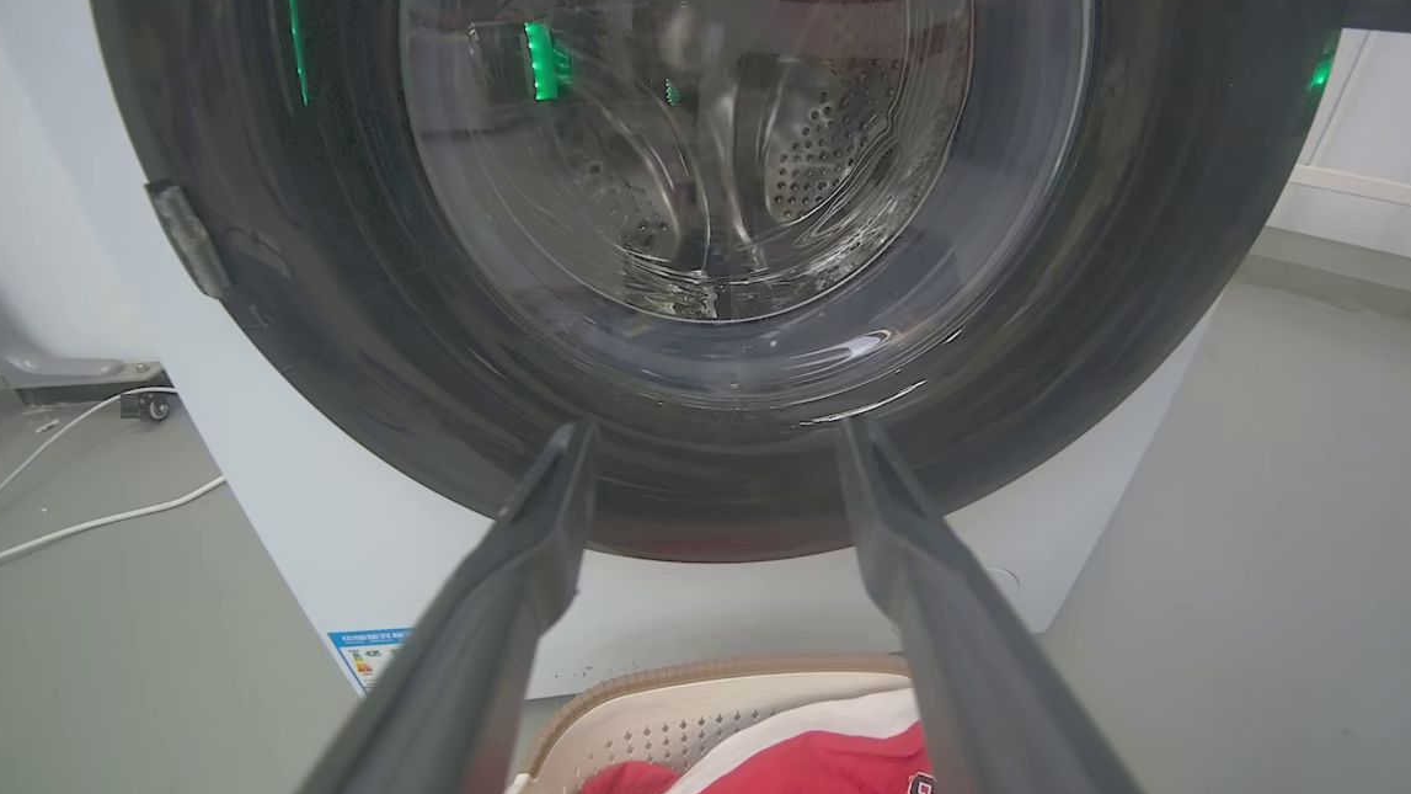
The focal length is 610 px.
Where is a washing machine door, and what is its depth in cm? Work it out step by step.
Location: (333, 339)
Edges: (186, 265), (1239, 265)
Apparent span = 1239 - 186 = 1053 px
Physical span: about 47.6 cm
Distance from the camera = focal length * physical span / apparent span = 610 * 47.6 / 1053 = 27.6 cm
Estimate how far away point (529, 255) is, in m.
0.317
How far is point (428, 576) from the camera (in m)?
0.401
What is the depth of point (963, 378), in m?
0.334
